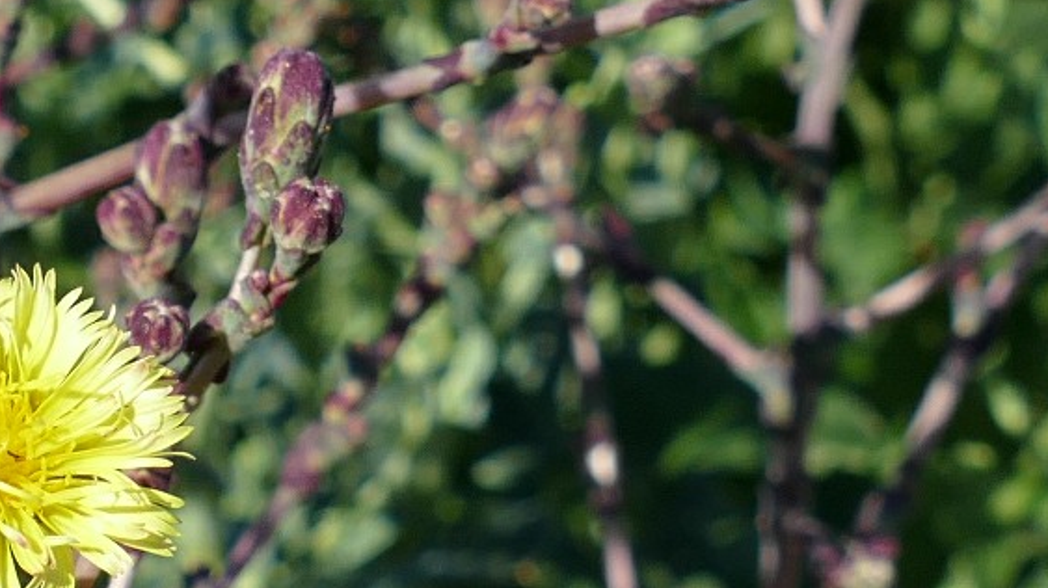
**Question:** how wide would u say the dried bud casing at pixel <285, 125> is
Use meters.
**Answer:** 0.005 meters.

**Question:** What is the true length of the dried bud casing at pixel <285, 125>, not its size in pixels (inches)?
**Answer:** 0.4 inches.

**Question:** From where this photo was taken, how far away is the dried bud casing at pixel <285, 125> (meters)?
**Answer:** 0.182 meters.

